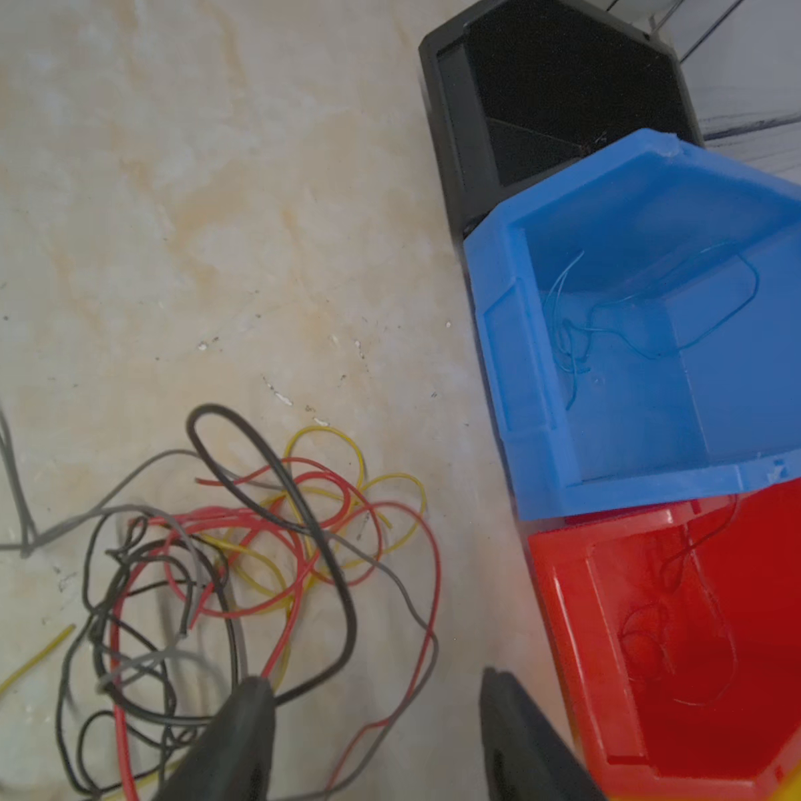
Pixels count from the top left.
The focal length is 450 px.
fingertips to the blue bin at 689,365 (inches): 14.5
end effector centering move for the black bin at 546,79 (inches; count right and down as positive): (4.2, -5.8)
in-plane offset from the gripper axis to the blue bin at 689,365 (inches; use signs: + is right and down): (9.5, 1.2)
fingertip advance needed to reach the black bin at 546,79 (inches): 11.9
